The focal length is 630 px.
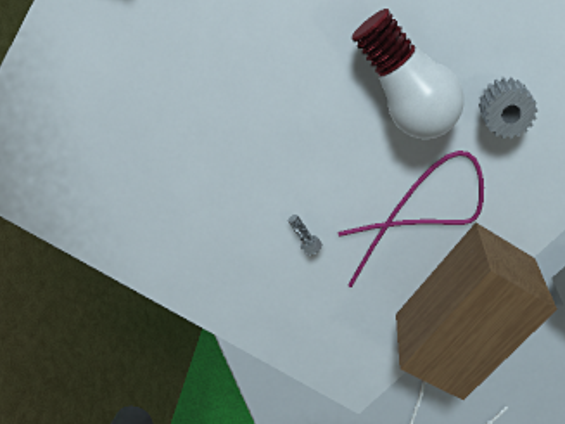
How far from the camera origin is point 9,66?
39.5cm

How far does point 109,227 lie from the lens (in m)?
0.443

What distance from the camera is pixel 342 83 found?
0.375 metres

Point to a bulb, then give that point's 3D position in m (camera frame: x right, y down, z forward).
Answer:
[410,78], at (0.069, -0.071, 0.331)

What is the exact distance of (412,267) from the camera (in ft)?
1.422

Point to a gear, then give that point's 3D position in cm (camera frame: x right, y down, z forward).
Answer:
(512, 115), at (13.7, -5.8, 36.0)

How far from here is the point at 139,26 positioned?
37.3 cm

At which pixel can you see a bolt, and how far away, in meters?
[304,236], 0.418 meters

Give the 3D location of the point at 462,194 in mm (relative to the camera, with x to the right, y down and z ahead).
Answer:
(119, -11, 401)

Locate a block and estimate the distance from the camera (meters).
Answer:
(472, 312), 0.377 meters

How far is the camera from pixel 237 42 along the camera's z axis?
1.216ft

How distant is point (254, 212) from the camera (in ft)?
1.394

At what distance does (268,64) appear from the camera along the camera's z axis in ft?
1.230
